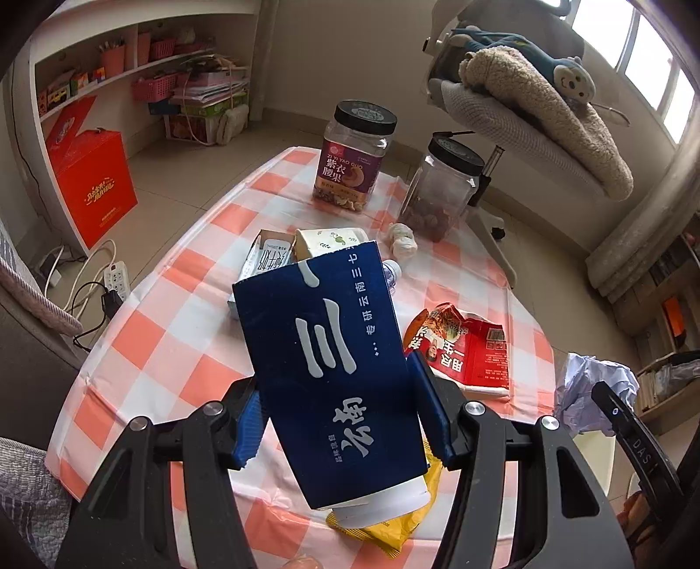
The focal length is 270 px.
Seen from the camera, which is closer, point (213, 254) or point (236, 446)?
point (236, 446)

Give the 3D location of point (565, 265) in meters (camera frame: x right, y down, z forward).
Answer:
(1.184, -0.129, 1.082)

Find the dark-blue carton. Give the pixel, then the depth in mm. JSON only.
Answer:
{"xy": [323, 350], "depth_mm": 96}

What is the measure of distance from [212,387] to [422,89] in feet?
2.867

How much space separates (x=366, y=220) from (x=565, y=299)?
42.33 inches

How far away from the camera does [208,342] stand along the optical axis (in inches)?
10.41

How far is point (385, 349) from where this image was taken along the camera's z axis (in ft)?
0.323

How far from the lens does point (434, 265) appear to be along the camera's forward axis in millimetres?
410

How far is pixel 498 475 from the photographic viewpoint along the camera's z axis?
4.7 centimetres

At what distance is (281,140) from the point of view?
1.100 meters

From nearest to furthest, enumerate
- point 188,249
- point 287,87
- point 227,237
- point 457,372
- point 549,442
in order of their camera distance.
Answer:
point 549,442 < point 457,372 < point 188,249 < point 227,237 < point 287,87

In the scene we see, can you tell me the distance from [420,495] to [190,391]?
0.766 feet

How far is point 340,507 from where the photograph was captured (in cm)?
9.7

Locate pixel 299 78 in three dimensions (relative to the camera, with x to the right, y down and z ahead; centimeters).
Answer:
(-20.7, -98.4, 95.9)

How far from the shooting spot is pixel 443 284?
0.391 meters

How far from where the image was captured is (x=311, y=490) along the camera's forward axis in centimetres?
9.3

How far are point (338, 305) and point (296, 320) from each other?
1.6cm

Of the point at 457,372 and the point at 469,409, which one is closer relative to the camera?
the point at 469,409
